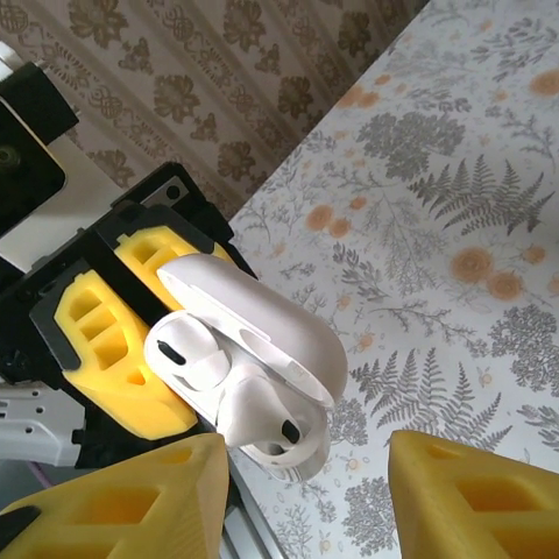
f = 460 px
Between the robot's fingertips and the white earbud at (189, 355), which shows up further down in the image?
The robot's fingertips.
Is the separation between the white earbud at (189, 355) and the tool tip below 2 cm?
No.
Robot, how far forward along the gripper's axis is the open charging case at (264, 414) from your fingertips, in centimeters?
1.7 cm.
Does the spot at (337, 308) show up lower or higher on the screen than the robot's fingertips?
Higher.
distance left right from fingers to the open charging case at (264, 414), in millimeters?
Left by 10 mm.
